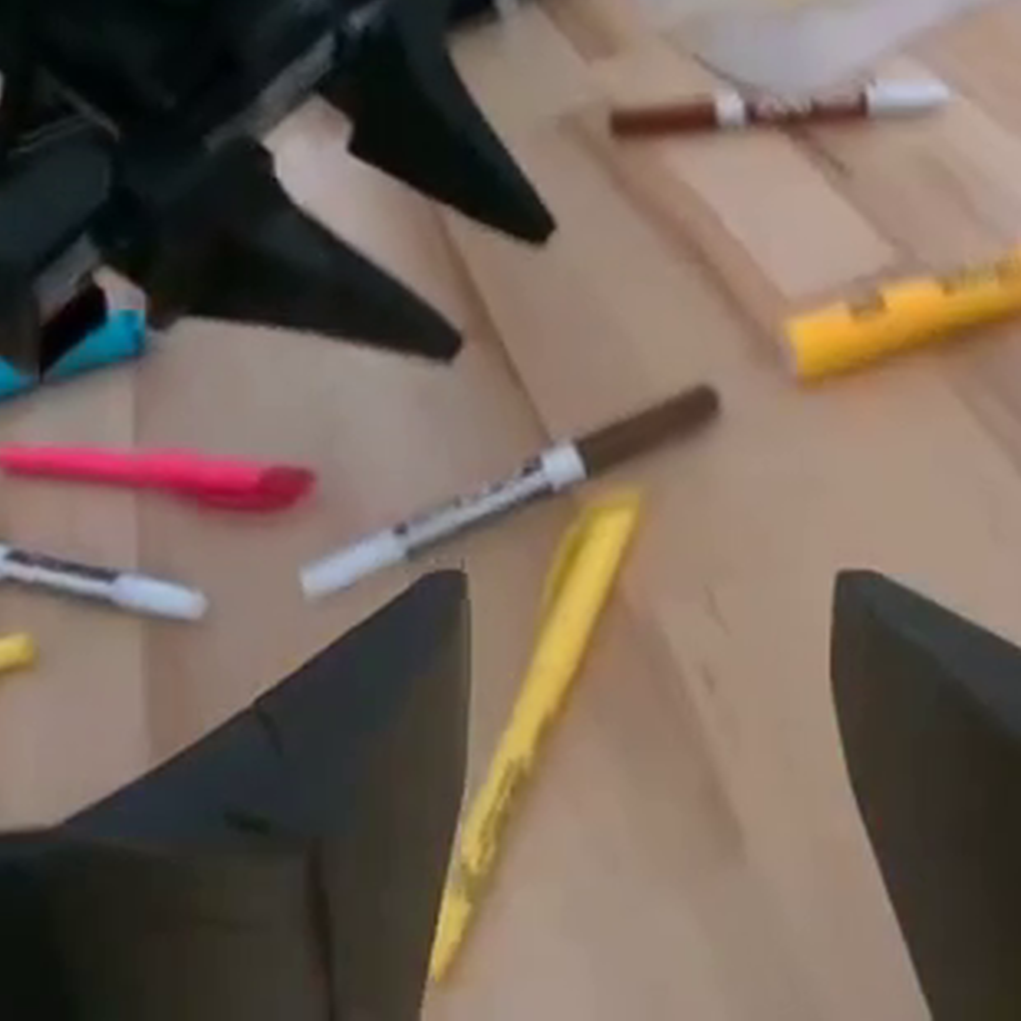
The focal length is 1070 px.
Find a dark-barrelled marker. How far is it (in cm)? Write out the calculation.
Position in the image: (578, 459)
Edge pixels: (304, 583), (715, 396)
Apparent size = sqrt((715 - 304)**2 + (583 - 396)**2) = 452 px
Physical size ~ 13.5 cm
Depth = focal length * physical size / apparent size = 1070 * 13.5 / 452 = 32.0 cm
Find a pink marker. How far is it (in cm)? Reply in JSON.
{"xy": [225, 482], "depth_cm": 34.7}
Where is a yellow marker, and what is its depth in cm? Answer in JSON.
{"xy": [930, 307], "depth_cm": 32.1}
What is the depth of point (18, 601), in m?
0.35
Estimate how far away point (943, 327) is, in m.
0.33
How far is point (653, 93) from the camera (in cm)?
47.2
